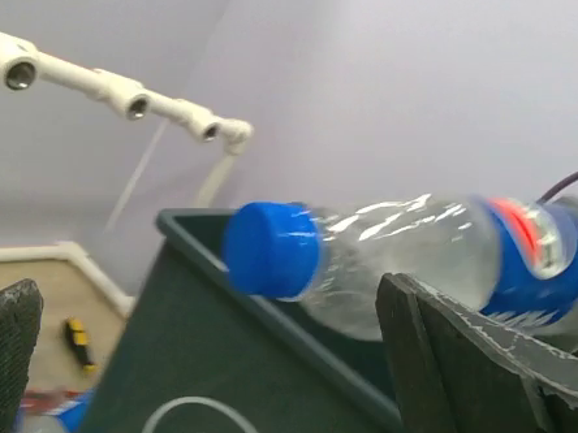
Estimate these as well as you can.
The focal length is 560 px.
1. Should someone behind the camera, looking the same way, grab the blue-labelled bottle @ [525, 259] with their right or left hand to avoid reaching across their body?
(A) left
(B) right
B
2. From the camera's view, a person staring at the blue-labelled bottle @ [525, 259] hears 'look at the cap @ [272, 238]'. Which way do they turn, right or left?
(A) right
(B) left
B
